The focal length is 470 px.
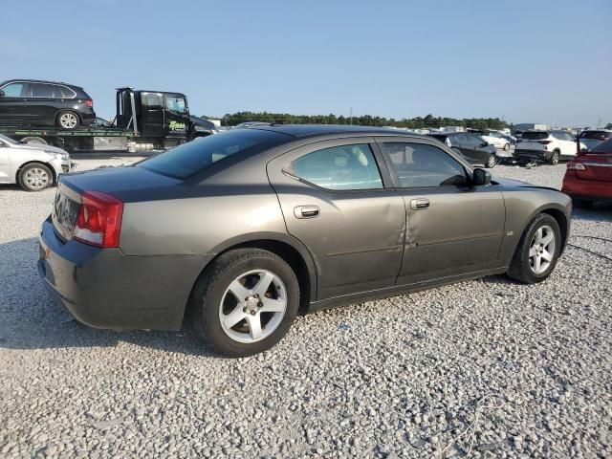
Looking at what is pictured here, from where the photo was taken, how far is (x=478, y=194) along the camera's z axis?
3906 mm

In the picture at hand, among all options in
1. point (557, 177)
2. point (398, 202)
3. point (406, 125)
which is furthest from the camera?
point (406, 125)

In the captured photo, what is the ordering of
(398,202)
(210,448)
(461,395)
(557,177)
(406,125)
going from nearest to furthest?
(210,448), (461,395), (398,202), (557,177), (406,125)

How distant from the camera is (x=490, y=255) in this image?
4043 mm

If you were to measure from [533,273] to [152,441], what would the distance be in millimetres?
3662

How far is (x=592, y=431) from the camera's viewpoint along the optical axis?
236 cm

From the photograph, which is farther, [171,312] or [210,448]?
[171,312]

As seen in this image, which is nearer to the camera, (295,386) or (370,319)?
(295,386)

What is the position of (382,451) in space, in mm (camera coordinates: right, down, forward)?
(360, 1040, 2186)

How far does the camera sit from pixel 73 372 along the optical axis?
2750mm

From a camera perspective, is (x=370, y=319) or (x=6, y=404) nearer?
(x=6, y=404)

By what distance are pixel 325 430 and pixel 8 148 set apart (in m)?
9.17

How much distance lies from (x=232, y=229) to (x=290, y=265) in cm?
56

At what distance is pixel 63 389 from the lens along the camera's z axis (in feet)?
8.46

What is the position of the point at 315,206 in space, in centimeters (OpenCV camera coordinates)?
(6, -15, 306)

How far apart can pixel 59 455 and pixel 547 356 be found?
290 cm

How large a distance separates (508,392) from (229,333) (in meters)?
1.68

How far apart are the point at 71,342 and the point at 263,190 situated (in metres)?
1.63

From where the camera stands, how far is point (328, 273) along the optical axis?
319 centimetres

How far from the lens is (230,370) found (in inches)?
112

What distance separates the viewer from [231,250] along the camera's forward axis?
2.86 meters

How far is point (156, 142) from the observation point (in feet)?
58.6

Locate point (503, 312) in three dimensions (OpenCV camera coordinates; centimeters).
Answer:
(161, 68, 381)
